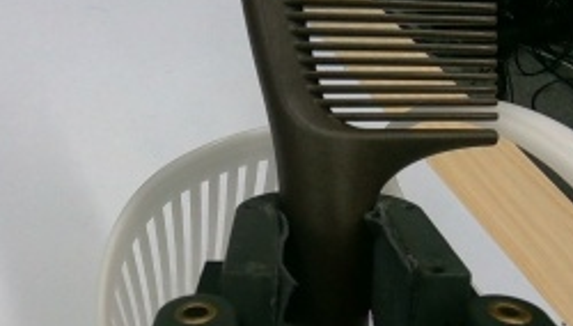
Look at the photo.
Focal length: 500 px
The range from the camera to the dark brown comb seen at (338,104) is 90 millimeters.
Relative to the camera, the spot at (67,306) sits at a depth of 200 millimeters.
In this image, the depth of the spot at (255,272) is roughly 73 millimeters.
The camera is separated from the spot at (150,216) by 125 millimeters.
Looking at the spot at (509,180) and the spot at (200,152), the one further back is the spot at (509,180).
The z-distance from the camera to the spot at (232,272) is 73 millimeters.
Measured point to point, the spot at (496,159) and the dark brown comb seen at (338,104) are 270 millimeters apart.
The spot at (496,159) lies at roughly 328 millimeters from the camera.
